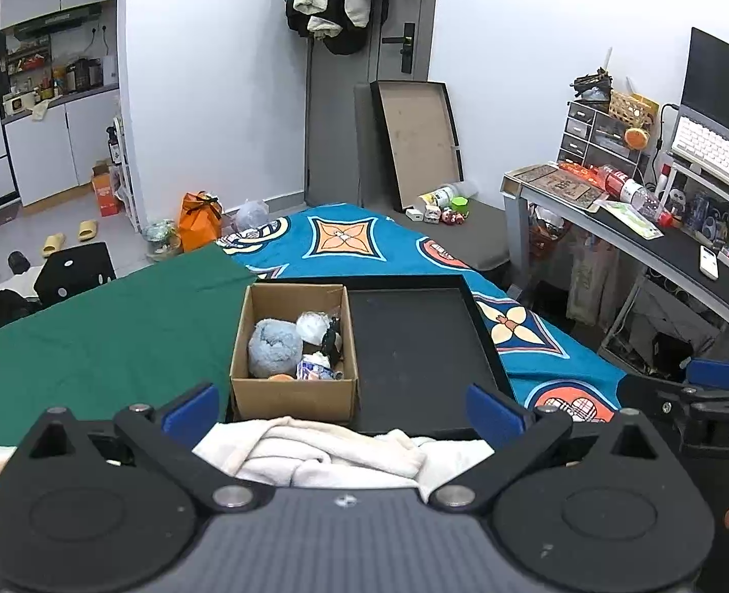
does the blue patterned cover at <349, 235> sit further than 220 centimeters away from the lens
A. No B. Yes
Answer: A. No
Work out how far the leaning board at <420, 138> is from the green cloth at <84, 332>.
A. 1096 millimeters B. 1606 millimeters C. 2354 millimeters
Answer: A. 1096 millimeters
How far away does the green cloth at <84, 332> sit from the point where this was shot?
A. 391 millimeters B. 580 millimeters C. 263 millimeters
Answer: B. 580 millimeters
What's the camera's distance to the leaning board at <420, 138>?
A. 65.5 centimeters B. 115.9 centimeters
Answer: B. 115.9 centimeters
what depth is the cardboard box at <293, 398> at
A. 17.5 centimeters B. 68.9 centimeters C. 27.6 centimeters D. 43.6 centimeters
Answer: D. 43.6 centimeters
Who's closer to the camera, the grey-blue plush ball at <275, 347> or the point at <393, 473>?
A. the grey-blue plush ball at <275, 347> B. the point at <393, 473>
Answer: B. the point at <393, 473>
